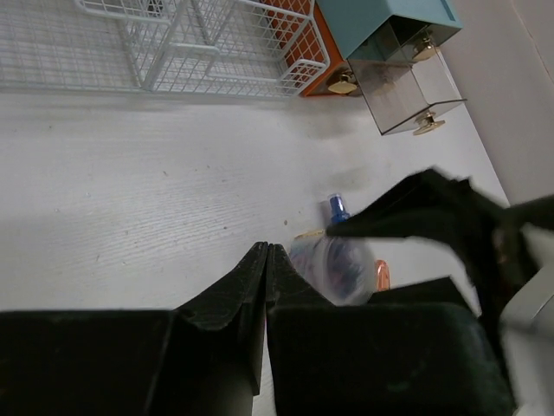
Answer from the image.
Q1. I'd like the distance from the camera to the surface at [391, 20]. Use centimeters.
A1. 36.5

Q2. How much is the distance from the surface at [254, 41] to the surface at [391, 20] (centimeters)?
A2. 16.4

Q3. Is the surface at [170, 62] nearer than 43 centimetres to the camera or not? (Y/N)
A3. Y.

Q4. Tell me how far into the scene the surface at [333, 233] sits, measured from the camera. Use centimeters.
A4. 24.5

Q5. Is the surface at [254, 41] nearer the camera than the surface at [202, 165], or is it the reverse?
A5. surface at [202, 165]

